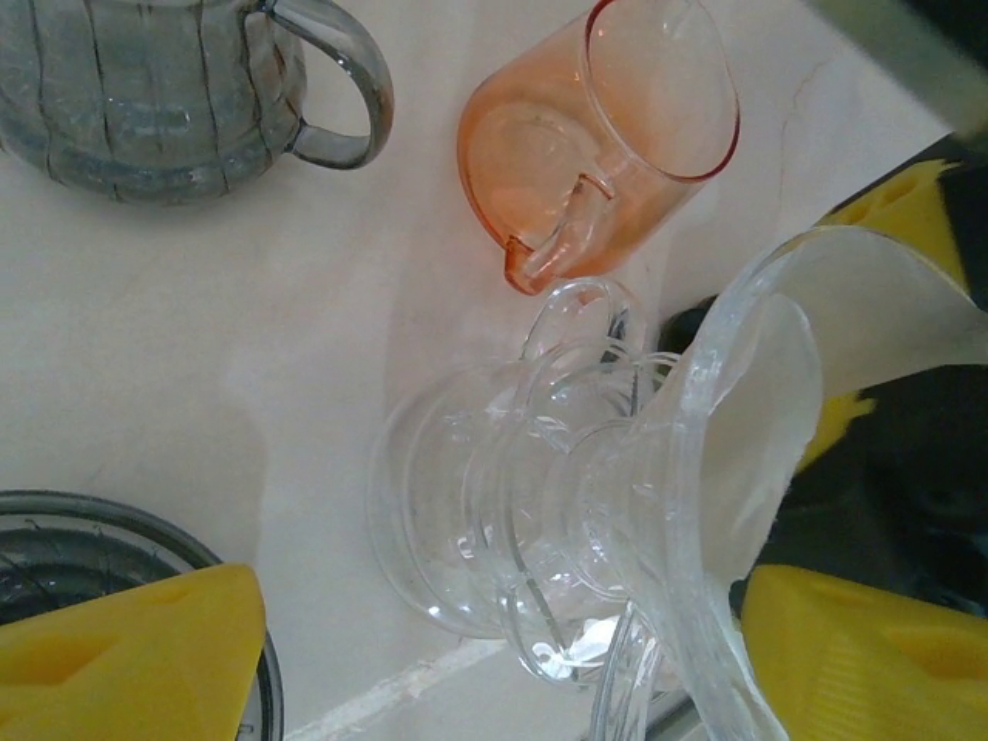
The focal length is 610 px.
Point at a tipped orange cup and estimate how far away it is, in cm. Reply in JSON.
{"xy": [602, 139], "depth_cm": 20.7}
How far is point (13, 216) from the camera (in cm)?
19.6
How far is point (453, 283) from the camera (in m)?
0.264
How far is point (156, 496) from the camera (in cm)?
20.1
